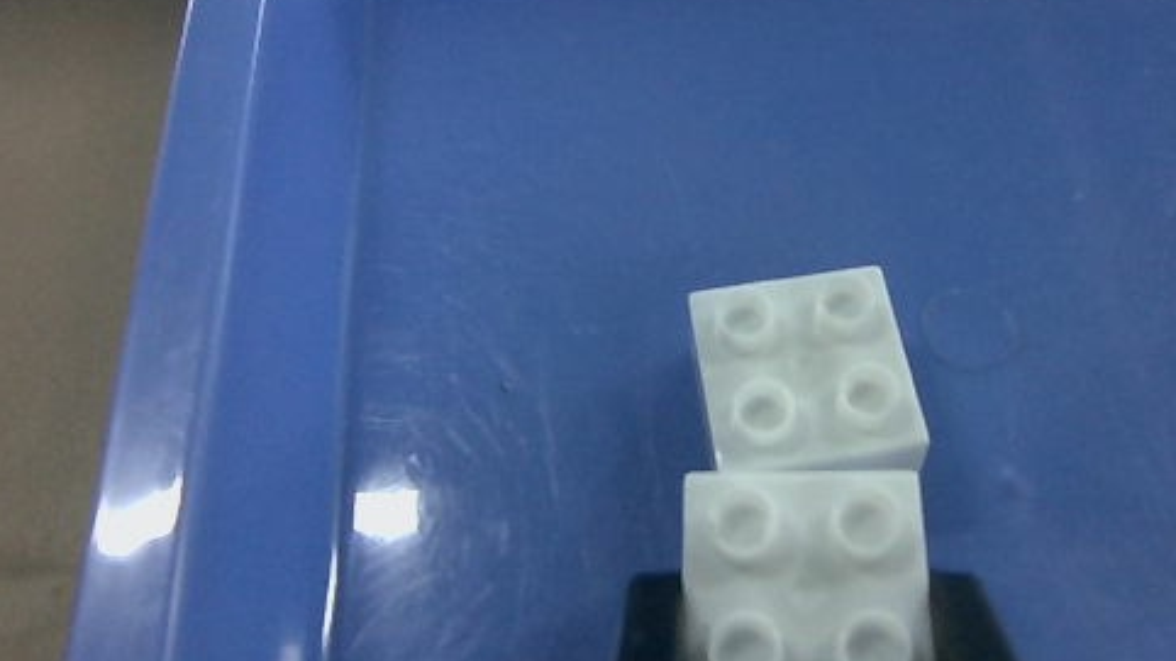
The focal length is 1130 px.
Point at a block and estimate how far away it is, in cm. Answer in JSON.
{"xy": [803, 369], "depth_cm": 17.5}
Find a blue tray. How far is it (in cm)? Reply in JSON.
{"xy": [1082, 18], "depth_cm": 24.3}
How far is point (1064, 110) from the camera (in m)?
0.23
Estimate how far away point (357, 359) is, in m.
0.20
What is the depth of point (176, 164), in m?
0.19
